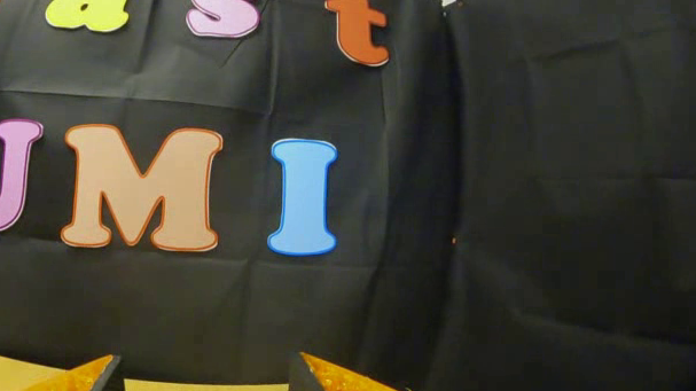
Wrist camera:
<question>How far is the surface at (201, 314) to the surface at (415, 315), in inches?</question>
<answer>22.6 in</answer>
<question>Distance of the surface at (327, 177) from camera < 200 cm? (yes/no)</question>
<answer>Yes</answer>
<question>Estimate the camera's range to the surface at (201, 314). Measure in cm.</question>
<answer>73.4 cm</answer>
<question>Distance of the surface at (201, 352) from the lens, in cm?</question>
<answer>72.8 cm</answer>
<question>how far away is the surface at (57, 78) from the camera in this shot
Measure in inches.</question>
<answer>25.6 in</answer>
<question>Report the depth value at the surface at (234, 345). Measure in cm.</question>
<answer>76.0 cm</answer>
